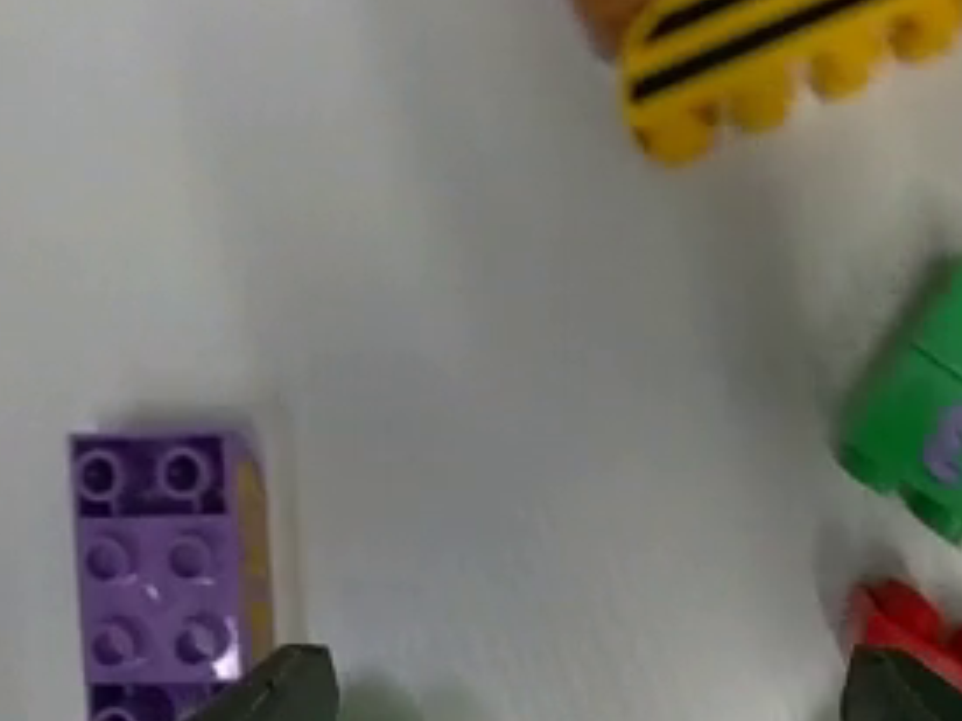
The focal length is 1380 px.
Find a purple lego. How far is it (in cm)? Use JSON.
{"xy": [173, 505], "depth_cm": 25.5}
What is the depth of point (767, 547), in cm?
26.2
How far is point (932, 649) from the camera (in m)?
0.236
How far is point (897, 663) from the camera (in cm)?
13.4
